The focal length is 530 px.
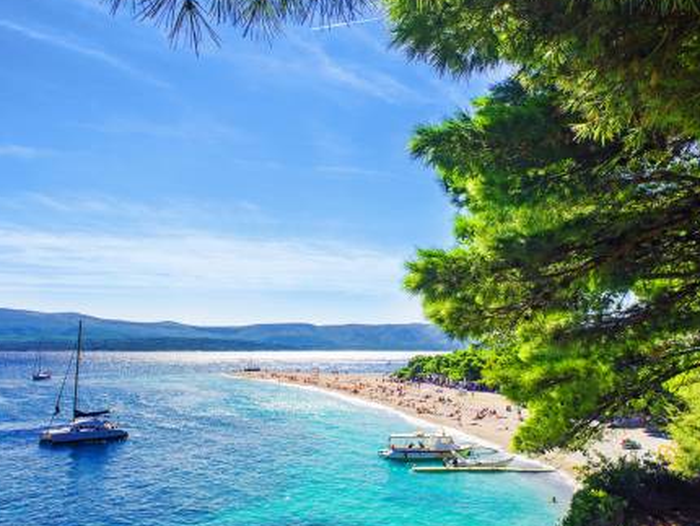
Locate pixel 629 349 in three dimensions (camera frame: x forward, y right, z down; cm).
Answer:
(850, 443, 138)

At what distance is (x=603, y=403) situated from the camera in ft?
30.2

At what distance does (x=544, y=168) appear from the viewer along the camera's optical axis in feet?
21.7

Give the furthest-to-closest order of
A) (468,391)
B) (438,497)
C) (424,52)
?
(468,391)
(438,497)
(424,52)

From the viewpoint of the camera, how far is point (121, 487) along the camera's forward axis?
29164 mm

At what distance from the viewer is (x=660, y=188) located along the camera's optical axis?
7.01 m

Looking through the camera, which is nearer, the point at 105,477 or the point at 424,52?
the point at 424,52

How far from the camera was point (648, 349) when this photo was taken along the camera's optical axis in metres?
8.95

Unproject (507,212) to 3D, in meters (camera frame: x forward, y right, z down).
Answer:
(7.66, 2.24, -0.71)

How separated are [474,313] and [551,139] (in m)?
2.86

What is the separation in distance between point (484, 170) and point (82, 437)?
4418 centimetres

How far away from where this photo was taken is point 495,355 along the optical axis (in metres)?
10.3

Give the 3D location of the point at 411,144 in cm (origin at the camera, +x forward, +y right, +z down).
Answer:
(675, 77, -148)

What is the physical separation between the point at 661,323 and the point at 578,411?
1.91 meters

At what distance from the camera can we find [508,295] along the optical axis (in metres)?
8.00

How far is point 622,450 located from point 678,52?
104 ft

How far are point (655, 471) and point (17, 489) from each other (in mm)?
30710

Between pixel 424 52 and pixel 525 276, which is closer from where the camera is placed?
pixel 424 52

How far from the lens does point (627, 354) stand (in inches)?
355

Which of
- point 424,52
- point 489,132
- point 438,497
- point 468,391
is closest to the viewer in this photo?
point 424,52

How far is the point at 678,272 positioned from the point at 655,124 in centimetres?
419

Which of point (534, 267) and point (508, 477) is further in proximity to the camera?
point (508, 477)

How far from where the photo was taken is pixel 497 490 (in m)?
27.0
